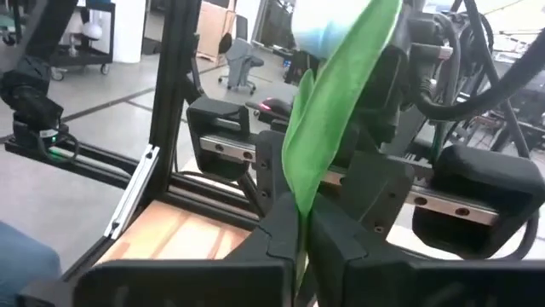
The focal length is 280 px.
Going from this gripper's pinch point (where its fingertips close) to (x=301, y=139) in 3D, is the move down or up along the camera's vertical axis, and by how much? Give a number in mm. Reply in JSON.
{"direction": "up", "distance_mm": 24}

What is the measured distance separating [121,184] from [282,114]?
0.608 metres

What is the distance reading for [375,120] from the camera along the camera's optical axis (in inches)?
5.77

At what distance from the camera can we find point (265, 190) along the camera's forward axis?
0.162 meters

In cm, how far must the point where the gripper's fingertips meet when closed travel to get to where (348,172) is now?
3.8

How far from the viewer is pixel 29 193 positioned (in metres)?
1.466

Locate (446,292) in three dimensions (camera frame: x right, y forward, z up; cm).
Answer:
(2.3, 3.6, -1.8)

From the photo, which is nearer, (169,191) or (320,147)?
(320,147)

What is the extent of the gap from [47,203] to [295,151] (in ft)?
5.978

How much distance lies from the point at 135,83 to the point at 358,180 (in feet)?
12.395

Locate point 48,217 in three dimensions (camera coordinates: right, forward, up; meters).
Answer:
(-1.122, 1.367, -0.315)

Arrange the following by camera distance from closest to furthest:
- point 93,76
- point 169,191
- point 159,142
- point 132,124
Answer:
point 159,142
point 169,191
point 132,124
point 93,76

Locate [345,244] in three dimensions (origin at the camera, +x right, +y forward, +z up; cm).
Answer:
(1.7, 6.5, -2.1)

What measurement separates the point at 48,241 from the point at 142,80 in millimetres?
2733

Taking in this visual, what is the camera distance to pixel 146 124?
2.550m

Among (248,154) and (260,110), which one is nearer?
(248,154)

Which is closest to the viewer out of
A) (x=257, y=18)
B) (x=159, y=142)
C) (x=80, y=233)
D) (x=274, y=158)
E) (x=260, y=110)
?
(x=274, y=158)

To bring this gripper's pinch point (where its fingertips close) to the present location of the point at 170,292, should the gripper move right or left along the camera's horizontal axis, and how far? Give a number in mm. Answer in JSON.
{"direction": "left", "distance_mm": 24}

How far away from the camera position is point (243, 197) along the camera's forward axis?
0.547m

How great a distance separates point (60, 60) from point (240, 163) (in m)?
3.653

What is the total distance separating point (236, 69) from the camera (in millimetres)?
4102

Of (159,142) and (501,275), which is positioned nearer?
(501,275)

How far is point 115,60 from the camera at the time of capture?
3562 mm

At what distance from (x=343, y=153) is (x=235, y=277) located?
118mm

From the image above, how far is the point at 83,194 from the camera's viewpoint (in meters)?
1.567

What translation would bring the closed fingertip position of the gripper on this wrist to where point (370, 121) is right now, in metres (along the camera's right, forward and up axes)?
(0.042, 0.038, 0.036)

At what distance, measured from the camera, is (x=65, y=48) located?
3.092 m
